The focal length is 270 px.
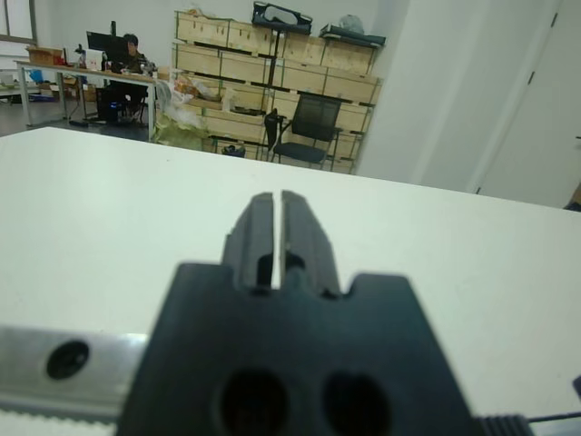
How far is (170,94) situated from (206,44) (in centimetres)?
75.9

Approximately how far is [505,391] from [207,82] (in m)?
3.16

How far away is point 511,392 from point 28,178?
53.8 centimetres

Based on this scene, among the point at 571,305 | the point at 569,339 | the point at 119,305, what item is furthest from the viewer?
the point at 571,305

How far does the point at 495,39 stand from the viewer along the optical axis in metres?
1.89

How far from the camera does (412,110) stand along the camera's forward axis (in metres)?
2.34

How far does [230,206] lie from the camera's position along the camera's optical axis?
36.7cm

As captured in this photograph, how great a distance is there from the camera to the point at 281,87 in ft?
9.20

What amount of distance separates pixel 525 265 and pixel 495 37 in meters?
2.43

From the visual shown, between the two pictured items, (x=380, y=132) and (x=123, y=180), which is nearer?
(x=123, y=180)

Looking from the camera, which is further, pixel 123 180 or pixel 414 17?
pixel 414 17

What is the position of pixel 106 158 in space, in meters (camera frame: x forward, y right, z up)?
(0.455, -0.285, 0.104)

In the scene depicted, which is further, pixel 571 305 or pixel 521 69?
pixel 521 69

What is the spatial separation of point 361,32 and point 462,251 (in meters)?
3.18

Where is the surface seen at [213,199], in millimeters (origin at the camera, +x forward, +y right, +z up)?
(378, -86, 28)

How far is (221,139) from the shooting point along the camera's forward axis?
2841 millimetres

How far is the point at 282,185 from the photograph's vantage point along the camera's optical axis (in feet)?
1.57

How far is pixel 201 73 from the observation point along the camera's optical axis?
2.77m

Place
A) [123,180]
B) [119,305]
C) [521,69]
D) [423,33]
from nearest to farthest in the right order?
1. [119,305]
2. [123,180]
3. [521,69]
4. [423,33]

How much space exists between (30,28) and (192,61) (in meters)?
2.51

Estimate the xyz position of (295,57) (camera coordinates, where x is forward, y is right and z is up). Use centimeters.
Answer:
(273.6, 21.5, 165.4)

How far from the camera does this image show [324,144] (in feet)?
9.60

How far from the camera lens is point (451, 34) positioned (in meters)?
2.06
